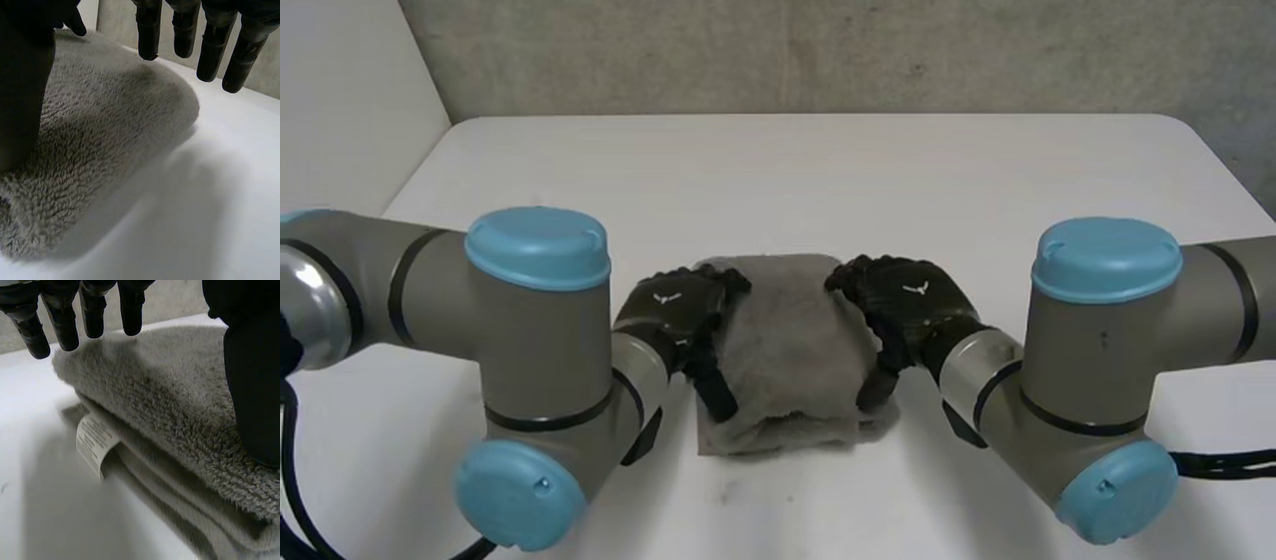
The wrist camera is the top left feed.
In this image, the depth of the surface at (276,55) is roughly 537 millimetres.
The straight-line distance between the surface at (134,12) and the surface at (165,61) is 216 millimetres.
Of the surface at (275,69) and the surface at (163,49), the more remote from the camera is the surface at (163,49).
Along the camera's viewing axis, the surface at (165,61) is 702 millimetres out.
